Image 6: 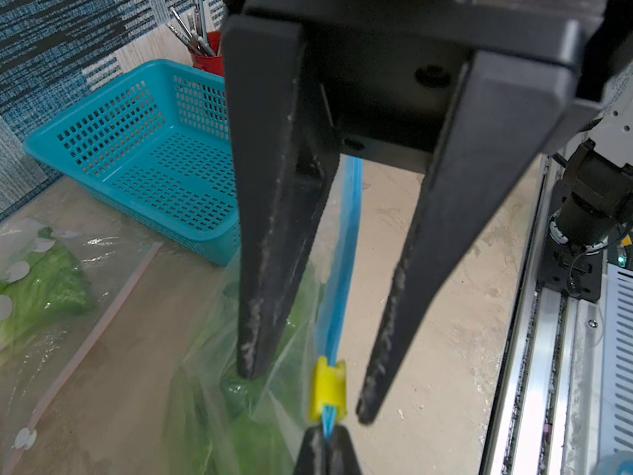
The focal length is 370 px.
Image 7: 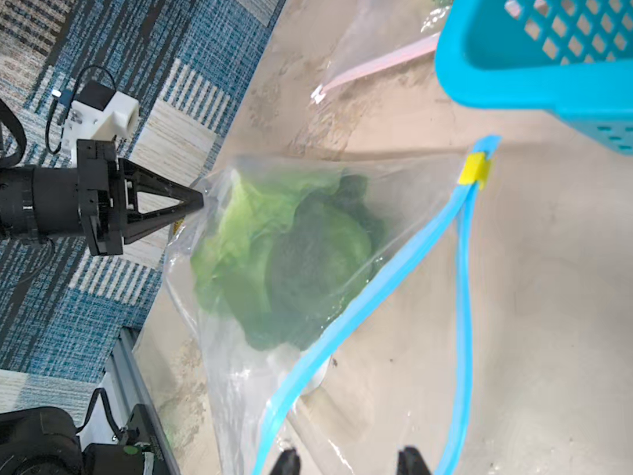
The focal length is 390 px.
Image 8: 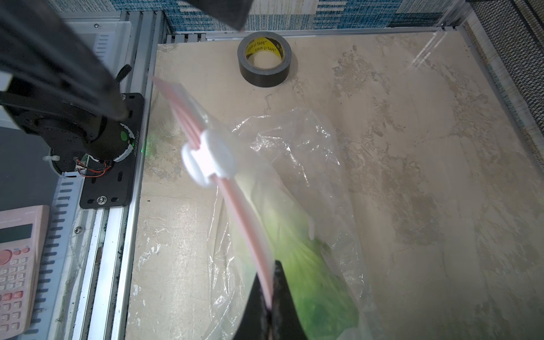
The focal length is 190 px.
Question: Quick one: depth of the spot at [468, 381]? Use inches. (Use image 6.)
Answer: 15.4 inches.

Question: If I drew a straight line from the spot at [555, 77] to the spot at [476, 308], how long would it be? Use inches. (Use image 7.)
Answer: 5.4 inches.

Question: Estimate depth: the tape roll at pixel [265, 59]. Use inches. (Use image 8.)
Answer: 16.1 inches.

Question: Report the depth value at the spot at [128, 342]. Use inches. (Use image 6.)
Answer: 17.1 inches.

